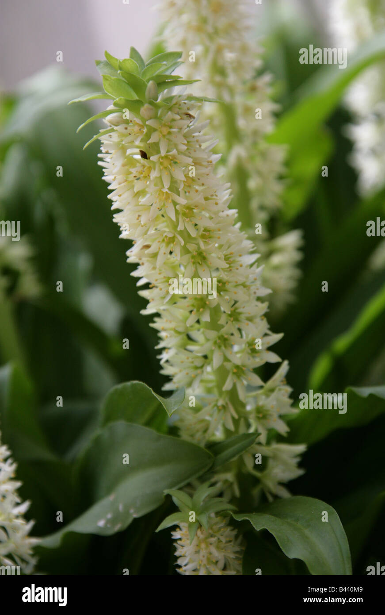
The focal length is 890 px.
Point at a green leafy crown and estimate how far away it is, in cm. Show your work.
Pixel: (137, 83)
Edge pixels: (68, 103), (198, 80)
Span in the image = sqrt((198 - 68)**2 + (103 - 80)**2) = 132 px
Actual span ~ 7.2 cm
Depth = focal length * actual span / span in the image = 890 * 7.2 / 132 = 48.5 cm
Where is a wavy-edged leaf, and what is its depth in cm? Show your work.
Pixel: (131, 478)
Edge pixels: (41, 543), (184, 441)
Span in the image = sqrt((184 - 41)**2 + (543 - 441)**2) = 176 px
Actual span ~ 10.4 cm
Depth = focal length * actual span / span in the image = 890 * 10.4 / 176 = 52.6 cm
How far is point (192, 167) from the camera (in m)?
0.489
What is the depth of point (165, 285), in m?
0.509
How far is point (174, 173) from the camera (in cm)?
48.2
